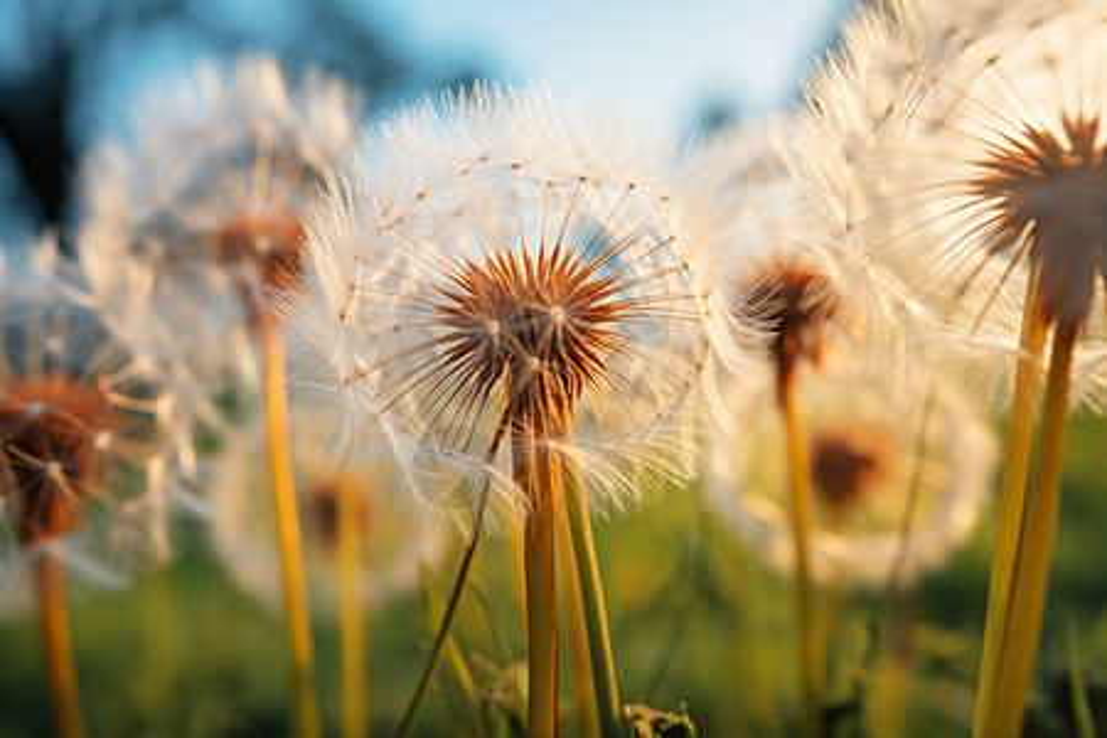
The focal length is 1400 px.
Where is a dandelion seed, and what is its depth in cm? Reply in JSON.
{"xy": [507, 298], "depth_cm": 14.0}
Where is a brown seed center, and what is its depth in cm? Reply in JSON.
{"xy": [847, 466], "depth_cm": 22.3}
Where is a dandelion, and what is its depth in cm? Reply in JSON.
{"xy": [862, 476], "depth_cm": 22.3}
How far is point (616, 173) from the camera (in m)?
0.143
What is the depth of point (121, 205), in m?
0.199
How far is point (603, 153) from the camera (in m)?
0.142
